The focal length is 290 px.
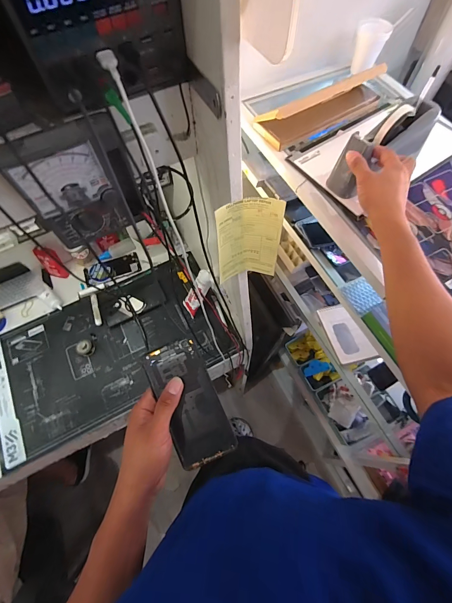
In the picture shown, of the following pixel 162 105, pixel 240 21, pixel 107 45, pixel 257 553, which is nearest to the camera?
pixel 240 21

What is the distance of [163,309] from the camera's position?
2.565 feet

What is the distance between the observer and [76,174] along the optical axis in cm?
33.6

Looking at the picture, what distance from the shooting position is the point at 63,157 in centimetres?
31.6

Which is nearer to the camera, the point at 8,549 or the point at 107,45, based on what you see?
the point at 107,45

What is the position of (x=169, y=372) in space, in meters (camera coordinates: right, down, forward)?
(-0.073, 0.092, 0.378)

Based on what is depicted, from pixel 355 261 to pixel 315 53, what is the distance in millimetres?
632

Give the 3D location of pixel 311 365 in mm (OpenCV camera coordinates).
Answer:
(317, 237, 1084)

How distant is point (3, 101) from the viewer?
0.938 feet

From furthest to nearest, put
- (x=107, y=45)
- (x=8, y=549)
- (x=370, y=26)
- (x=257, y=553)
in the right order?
(x=8, y=549), (x=370, y=26), (x=257, y=553), (x=107, y=45)

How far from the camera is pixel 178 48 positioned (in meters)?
0.301

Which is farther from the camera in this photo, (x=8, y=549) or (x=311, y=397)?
(x=311, y=397)

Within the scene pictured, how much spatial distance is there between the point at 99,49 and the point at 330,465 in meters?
1.460

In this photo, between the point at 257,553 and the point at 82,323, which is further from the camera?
the point at 82,323

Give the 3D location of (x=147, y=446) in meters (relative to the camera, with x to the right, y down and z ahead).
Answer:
(-0.088, 0.162, 0.328)

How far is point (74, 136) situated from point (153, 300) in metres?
0.521

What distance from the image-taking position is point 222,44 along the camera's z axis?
9.65 inches

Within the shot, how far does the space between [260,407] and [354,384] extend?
611 millimetres

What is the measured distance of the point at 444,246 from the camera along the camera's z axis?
51.1 cm

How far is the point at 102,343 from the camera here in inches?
29.32

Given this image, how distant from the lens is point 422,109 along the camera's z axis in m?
0.520

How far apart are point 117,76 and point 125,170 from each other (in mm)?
109

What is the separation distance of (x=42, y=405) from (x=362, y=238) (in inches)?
30.80
